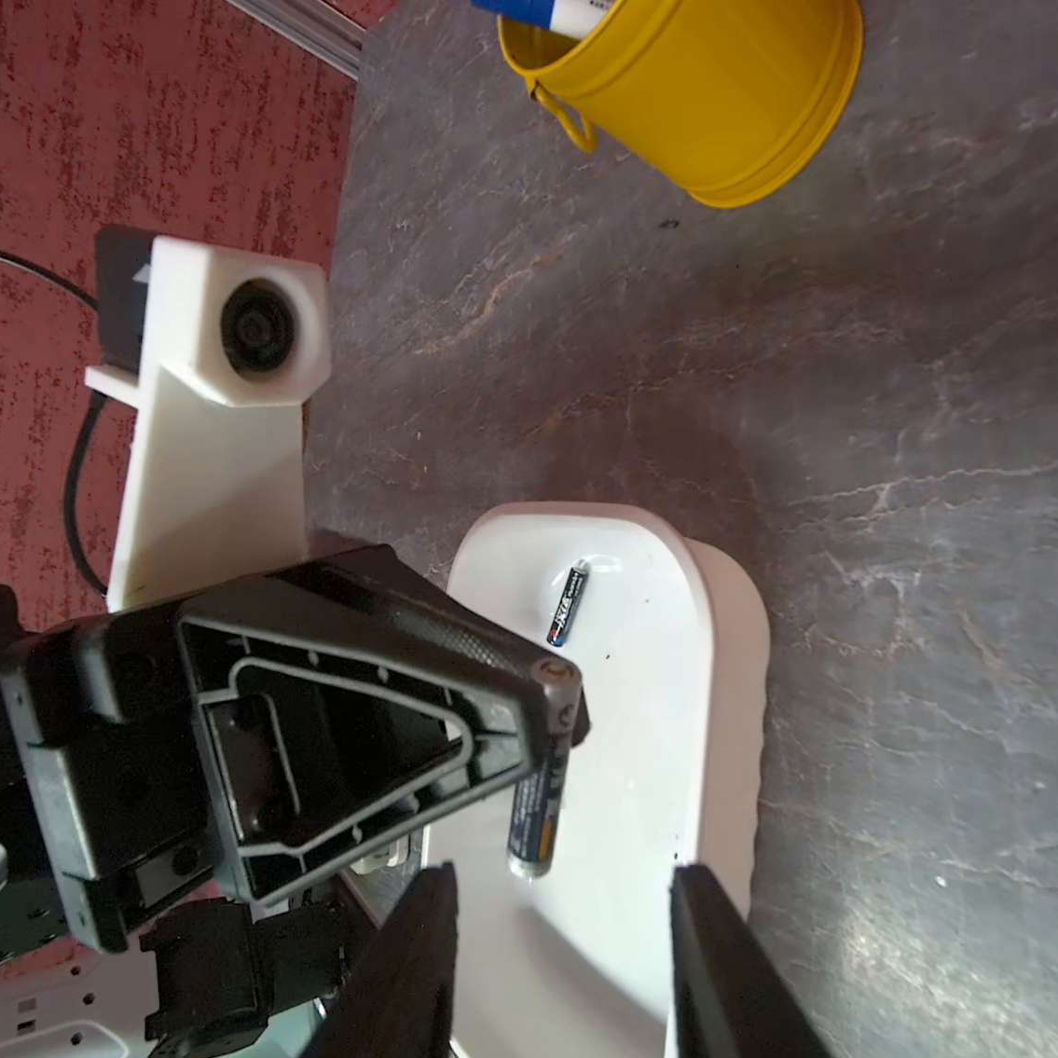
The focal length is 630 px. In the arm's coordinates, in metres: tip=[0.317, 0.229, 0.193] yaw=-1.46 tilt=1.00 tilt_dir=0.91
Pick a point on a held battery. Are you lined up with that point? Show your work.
Held battery: at (538, 813)
Where the gripper would land if it went straight down: (953, 771)
Gap right in the image ≈ -0.021 m
Gap up in the image ≈ 0.006 m, after correcting for the viewing angle (in raw pixels, the point is below the landing spot)
Image right, in the arm's axes = (cos(yaw), sin(yaw)) = (cos(-1.46), sin(-1.46)) = (0.111, -0.994)
Image up, in the arm's axes = (-sin(yaw), cos(yaw)) = (0.994, 0.111)
Move = gap right × image right + gap up × image up = -0.021 × (0.111, -0.994) + 0.006 × (0.994, 0.111) = (0.004, 0.022) m
Target = tip + move = (0.317, 0.229) + (0.004, 0.022) = (0.321, 0.251) m
Length of the move = √(0.004² + 0.022²) = 0.022 m
Lined up (within 0.02 m)? 0.022 ≥ 0.02, so no
